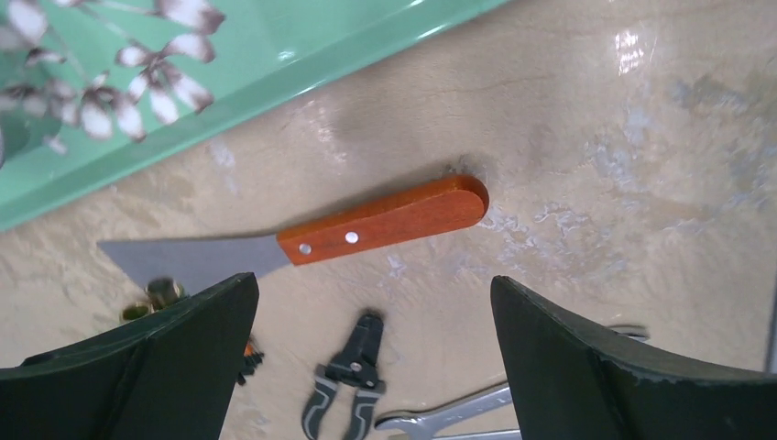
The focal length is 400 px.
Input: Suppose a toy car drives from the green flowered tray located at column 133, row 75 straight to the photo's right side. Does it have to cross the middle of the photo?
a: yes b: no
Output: a
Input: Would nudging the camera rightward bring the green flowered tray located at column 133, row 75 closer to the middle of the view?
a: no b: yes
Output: a
